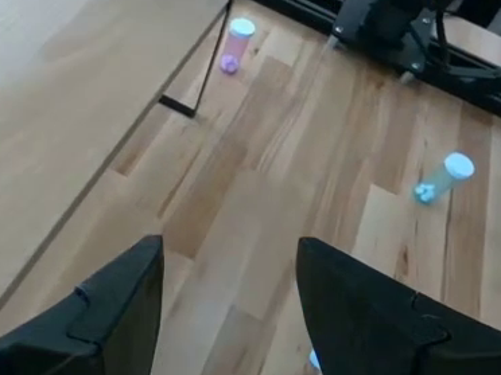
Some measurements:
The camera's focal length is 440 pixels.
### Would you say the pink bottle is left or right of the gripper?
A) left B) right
B) right

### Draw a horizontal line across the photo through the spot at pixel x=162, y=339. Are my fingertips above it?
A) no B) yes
B) yes

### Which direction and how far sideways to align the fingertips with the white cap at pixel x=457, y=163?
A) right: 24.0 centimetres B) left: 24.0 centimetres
A) right: 24.0 centimetres

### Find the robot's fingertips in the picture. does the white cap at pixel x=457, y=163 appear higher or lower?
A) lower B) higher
B) higher

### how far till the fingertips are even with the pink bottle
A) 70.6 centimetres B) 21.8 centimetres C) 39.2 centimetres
C) 39.2 centimetres

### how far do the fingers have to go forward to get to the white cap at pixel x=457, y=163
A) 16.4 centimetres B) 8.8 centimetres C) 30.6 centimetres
C) 30.6 centimetres

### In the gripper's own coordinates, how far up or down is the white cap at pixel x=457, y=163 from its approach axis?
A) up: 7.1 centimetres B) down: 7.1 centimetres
B) down: 7.1 centimetres

